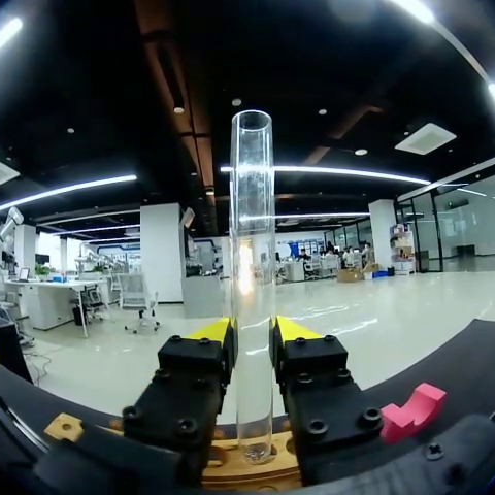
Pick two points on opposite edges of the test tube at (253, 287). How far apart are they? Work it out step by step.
Real size ≈ 1.9 cm
Opposite edges: (232, 287), (274, 287)
Size in pixels = 274 - 232 = 42 px
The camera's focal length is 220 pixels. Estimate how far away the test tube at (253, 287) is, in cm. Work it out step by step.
Depth = focal length * real size / size in pixels = 220 * 1.9 / 42 = 10.0 cm
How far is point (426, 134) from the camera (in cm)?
246.4
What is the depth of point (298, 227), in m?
6.035
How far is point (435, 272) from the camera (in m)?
4.165
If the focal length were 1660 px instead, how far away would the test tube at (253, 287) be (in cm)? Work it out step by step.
Depth = focal length * real size / size in pixels = 1660 * 1.9 / 42 = 75.1 cm
